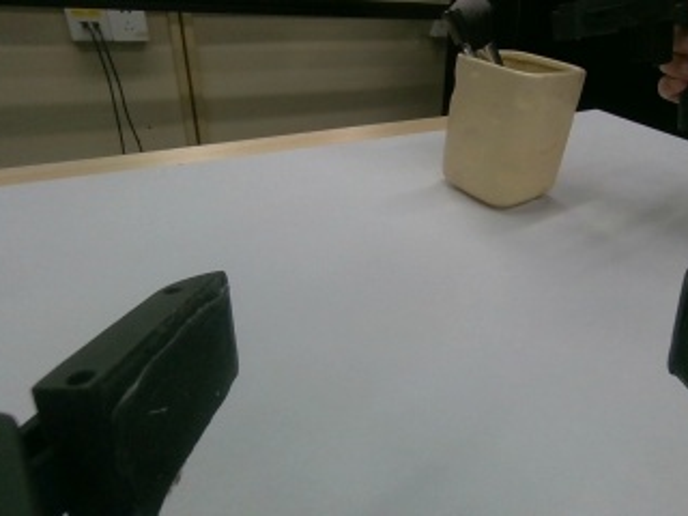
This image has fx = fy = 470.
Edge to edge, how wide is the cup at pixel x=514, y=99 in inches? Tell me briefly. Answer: Looks like 3.8 inches.
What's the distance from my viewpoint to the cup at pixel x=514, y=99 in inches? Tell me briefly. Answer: The cup at pixel x=514, y=99 sits about 13.1 inches away.
